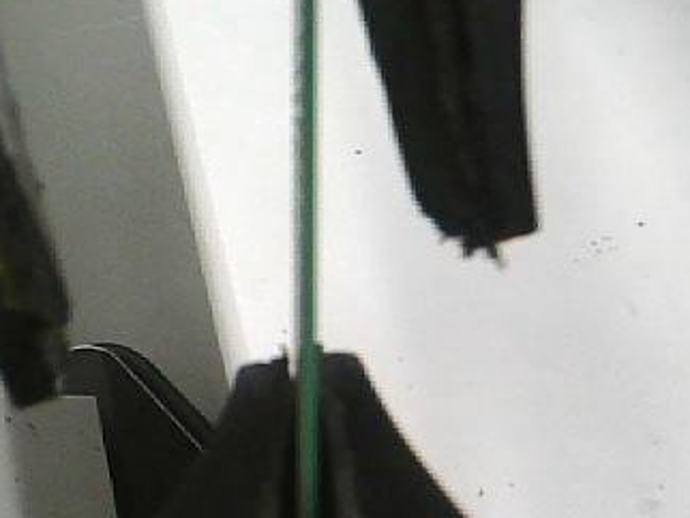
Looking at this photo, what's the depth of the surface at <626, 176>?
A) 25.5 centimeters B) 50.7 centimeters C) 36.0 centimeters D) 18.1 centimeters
C) 36.0 centimeters
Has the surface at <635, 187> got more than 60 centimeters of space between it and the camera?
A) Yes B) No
B) No
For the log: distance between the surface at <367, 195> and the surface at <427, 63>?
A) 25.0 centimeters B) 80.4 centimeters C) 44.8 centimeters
A) 25.0 centimeters
